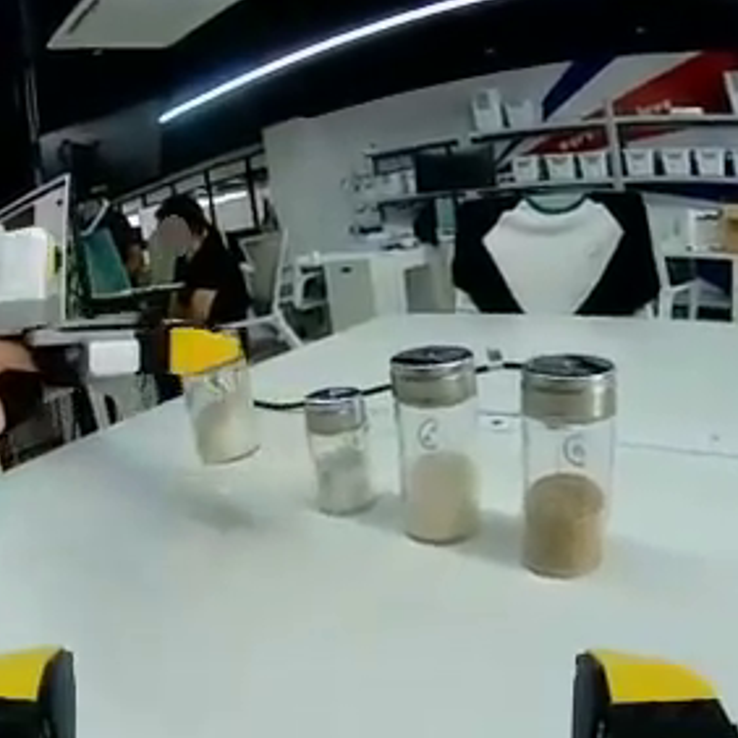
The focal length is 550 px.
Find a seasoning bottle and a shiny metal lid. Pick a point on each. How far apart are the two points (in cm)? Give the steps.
Seasoning bottle: at (438, 412), depth ≈ 32.6 cm
Shiny metal lid: at (566, 386), depth ≈ 26.2 cm
Gap across the image ≈ 5.7 cm
Depth gap = 32.6 - 26.2 = 6.4 cm
Straight-line distance = sqrt(gap across the image^2 + depth gap^2) = sqrt(5.7^2 + 6.4^2) = 8.6 cm
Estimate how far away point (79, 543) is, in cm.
41.8
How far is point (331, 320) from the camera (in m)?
3.793
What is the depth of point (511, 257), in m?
1.148
